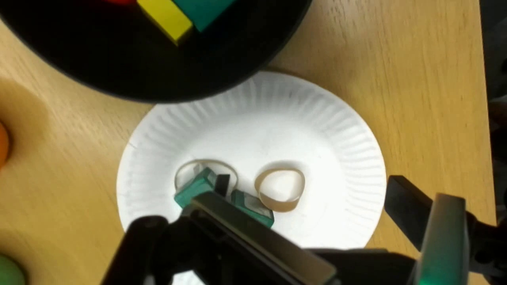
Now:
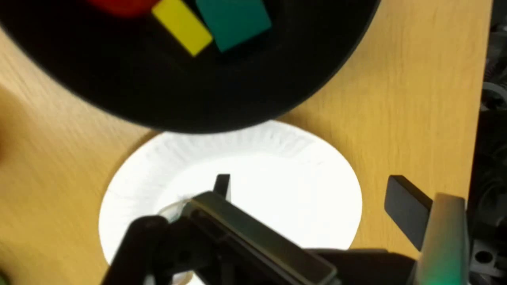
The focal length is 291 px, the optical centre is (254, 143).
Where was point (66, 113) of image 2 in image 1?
[70, 105]
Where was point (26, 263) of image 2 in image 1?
[41, 256]
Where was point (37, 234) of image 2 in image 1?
[49, 226]
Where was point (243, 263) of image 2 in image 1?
on the gripper
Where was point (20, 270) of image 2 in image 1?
[36, 263]
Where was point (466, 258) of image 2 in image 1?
on the gripper
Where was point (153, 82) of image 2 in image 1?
[138, 66]
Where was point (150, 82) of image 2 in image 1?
[135, 66]
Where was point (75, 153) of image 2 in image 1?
[79, 143]
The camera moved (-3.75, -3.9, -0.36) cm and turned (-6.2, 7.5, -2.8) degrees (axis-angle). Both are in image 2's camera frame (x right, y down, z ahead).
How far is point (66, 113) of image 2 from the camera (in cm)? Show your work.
In image 1: (70, 105)
Lens distortion: small
Without the rotation = (70, 105) rotated by (6.2, -7.5, 2.8) degrees = (9, 56)
Disparity in x = 9 - 66 = -57 px
Pixels from centre = 9 - 254 = -245 px
Depth = (focal length * move right - pixels from centre * move ahead) / disparity = (291 * (-3.75) - (-245) * (-0.36)) / (-57) = (-1091.25 - 88.2) / (-57) = -1179.45 / (-57) = 20.7 cm
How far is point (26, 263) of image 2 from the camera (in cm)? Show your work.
In image 1: (41, 256)
Lens distortion: small
Without the rotation = (41, 256) rotated by (6.2, -7.5, 2.8) degrees = (-20, 220)
Disparity in x = -20 - 26 = -46 px
Pixels from centre = -20 - 254 = -274 px
Depth = (focal length * move right - pixels from centre * move ahead) / disparity = (291 * (-3.75) - (-274) * (-0.36)) / (-46) = (-1091.25 - 98.64) / (-46) = -1189.89 / (-46) = 25.9 cm
